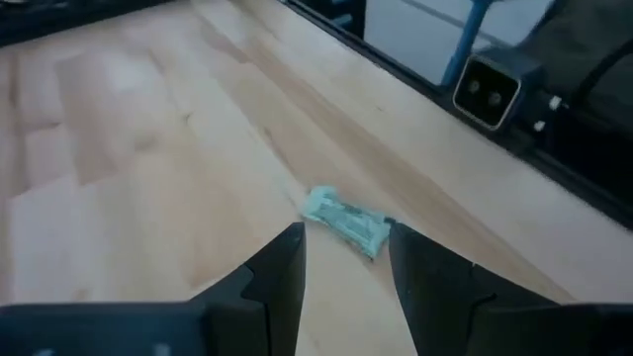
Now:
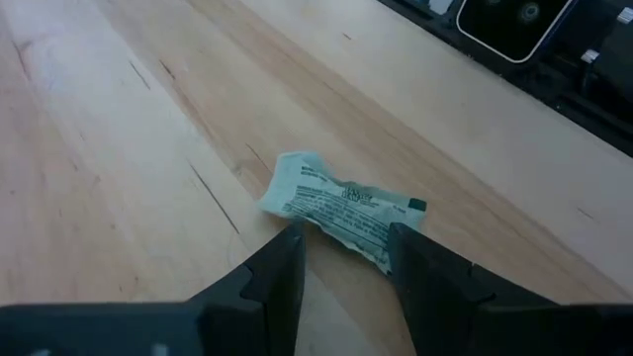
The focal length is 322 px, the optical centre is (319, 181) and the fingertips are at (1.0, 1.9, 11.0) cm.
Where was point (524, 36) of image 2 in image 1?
[494, 112]
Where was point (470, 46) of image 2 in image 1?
[463, 116]
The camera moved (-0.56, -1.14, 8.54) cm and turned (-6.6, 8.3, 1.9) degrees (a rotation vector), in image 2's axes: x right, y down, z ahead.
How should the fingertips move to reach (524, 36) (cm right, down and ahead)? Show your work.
In image 1: (494, 112)
Lens distortion: small
Corrected for the turn = (494, 112) rotated by (6.6, -8.3, -1.9) degrees = (439, 73)
Disparity in x = 439 - 524 = -85 px
Pixels from centre = 439 - 319 = 120 px
Depth = (focal length * move right - pixels from centre * move ahead) / disparity = (322 * (-0.56) - 120 * 8.54) / (-85) = (-180.32 - 1024.8) / (-85) = -1205.12 / (-85) = 14.2 cm
Right of the camera: about 9.2 cm
Down from the camera: about -6.5 cm
Offset = (right, down, depth) - fingertips = (9.2, -6.5, 14.2) - (1.0, 1.9, 11.0) = (8.2, -8.4, 3.2) cm
Between the fingers? no
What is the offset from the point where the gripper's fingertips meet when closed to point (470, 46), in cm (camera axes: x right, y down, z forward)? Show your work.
In image 1: (463, 116)
Lens distortion: small
Corrected for the turn = (463, 116) rotated by (6.6, -8.3, -1.9) degrees = (411, 77)
Disparity in x = 411 - 470 = -59 px
Pixels from centre = 411 - 319 = 92 px
Depth = (focal length * move right - pixels from centre * move ahead) / disparity = (322 * (-0.56) - 92 * 8.54) / (-59) = (-180.32 - 785.68) / (-59) = -966 / (-59) = 16.4 cm
Right of the camera = (x - centre x) * depth / focal length = (470 - 319) * 16.4 / 322 = 7.7 cm
Down from the camera = (y - centre y) * depth / focal length = (46 - 181) * 16.4 / 322 = -6.9 cm
Offset = (right, down, depth) - fingertips = (7.7, -6.9, 16.4) - (1.0, 1.9, 11.0) = (6.7, -8.8, 5.4) cm
Between the fingers? no
